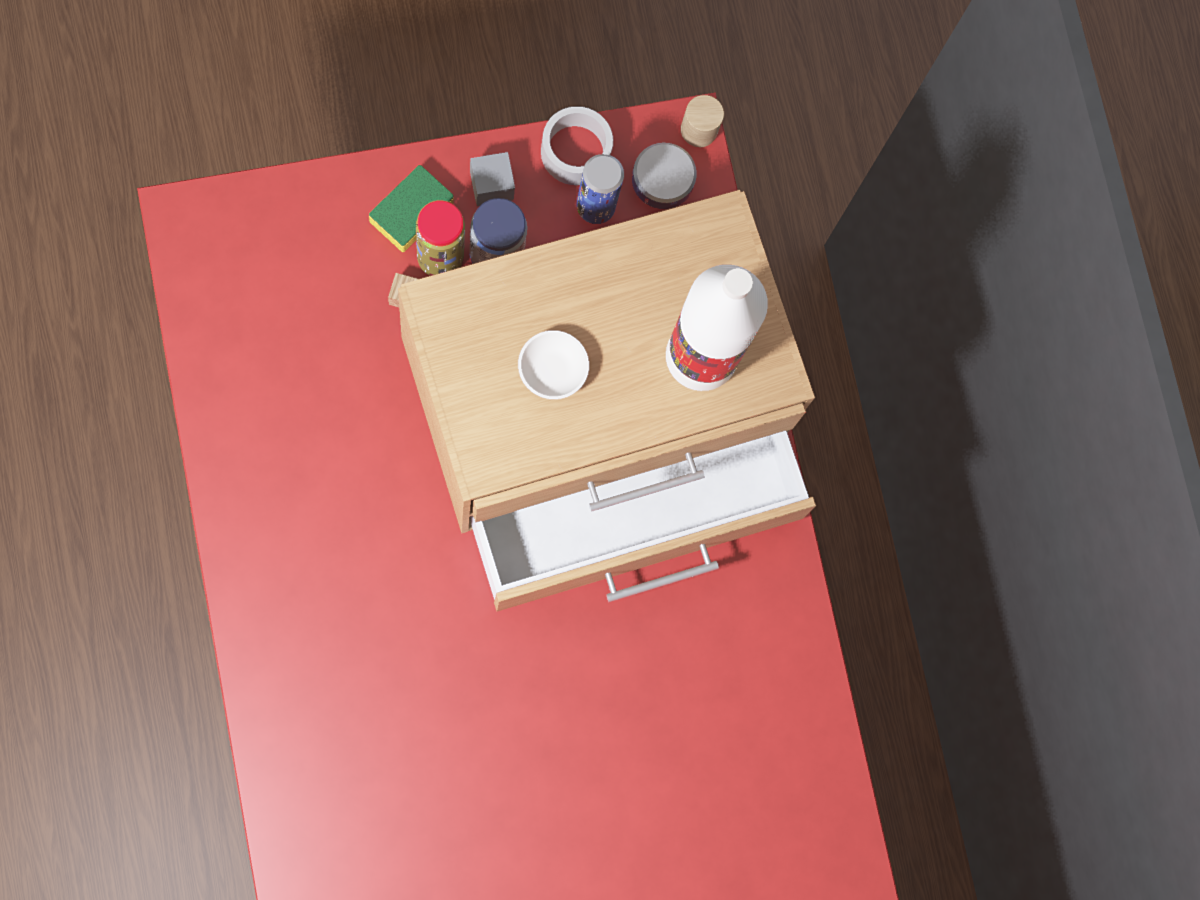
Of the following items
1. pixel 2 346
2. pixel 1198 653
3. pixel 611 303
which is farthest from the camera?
pixel 2 346

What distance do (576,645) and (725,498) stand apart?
274 mm

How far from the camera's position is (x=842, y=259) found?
3.59 metres

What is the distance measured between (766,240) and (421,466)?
124.7cm

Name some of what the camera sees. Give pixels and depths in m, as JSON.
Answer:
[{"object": "can", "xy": [599, 188], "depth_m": 2.599}]

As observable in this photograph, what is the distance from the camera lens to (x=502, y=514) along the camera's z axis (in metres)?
2.51

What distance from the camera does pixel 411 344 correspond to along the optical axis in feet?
8.25

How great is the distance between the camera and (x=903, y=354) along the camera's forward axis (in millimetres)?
3308

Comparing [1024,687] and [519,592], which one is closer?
[519,592]

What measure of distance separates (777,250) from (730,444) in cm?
122.1

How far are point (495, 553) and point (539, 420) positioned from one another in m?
0.26

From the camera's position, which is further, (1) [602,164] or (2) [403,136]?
(2) [403,136]

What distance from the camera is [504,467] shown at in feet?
7.94

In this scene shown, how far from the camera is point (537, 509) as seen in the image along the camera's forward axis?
263.0 centimetres

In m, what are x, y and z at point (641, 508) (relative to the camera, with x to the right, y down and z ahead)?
(0.054, 0.076, 2.641)

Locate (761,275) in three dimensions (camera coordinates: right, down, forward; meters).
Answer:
(0.199, -0.215, 2.493)

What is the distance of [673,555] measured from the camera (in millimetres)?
2603

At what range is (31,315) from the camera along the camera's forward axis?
3.56 meters
